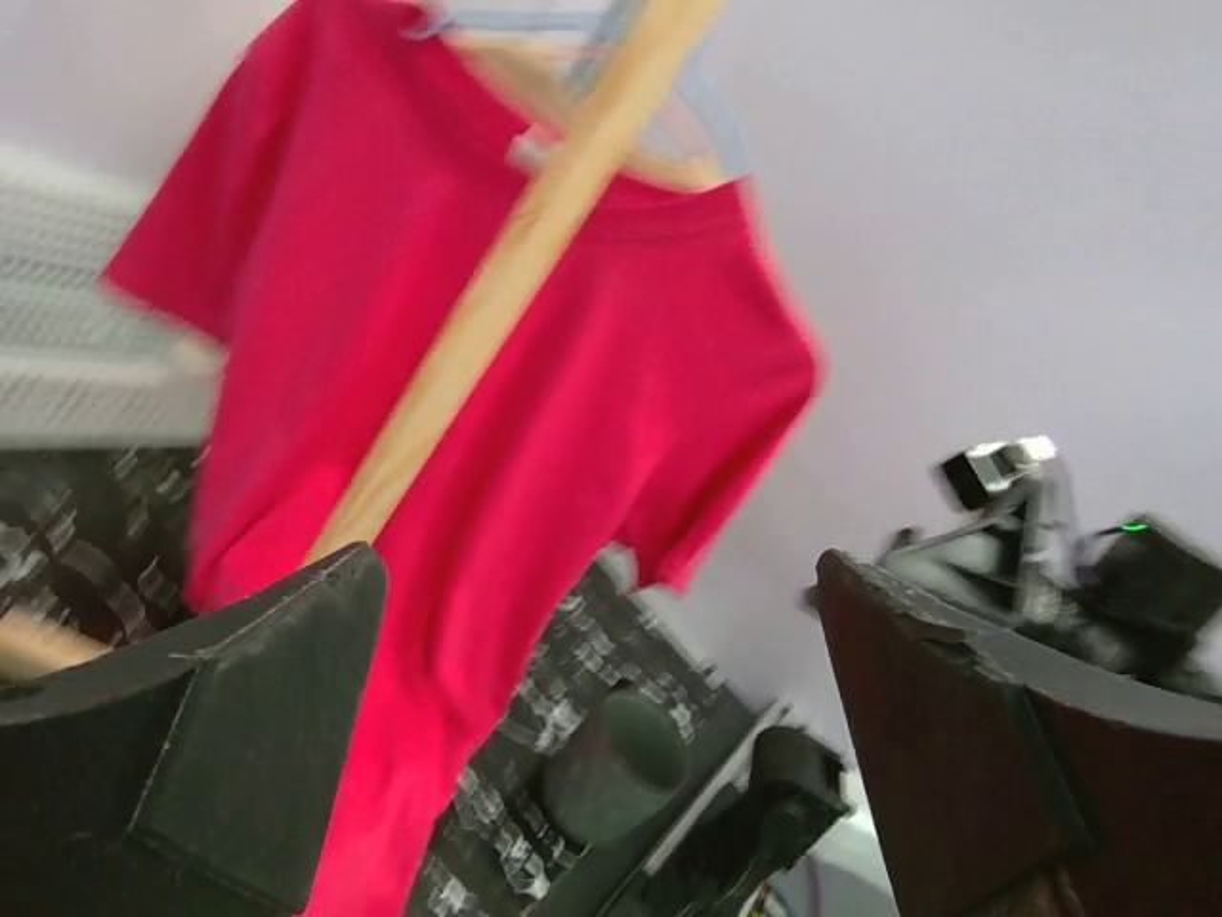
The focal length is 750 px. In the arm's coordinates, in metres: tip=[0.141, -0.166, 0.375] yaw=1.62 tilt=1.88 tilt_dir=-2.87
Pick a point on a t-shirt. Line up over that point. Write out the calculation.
T-shirt: at (333, 205)
Where the gripper would land: below the picture
Gap right in the picture ≈ -0.150 m
Gap up in the picture ≈ 0.361 m
Picture right, in the arm's axes = (cos(yaw), sin(yaw)) = (cos(1.62), sin(1.62)) = (-0.049, 0.999)
Picture up, in the arm's axes = (-sin(yaw), cos(yaw)) = (-0.999, -0.049)
Move = gap right · picture right + gap up · picture up = -0.150 · (-0.049, 0.999) + 0.361 · (-0.999, -0.049) = (-0.353, -0.168) m
New position = tip + move = (0.141, -0.166) + (-0.353, -0.168) = (-0.212, -0.334) m
Length of the move = √((-0.353)² + (-0.168)²) = 0.391 m
Already lined up (within 0.02 m)? 0.391 ≥ 0.02, so no
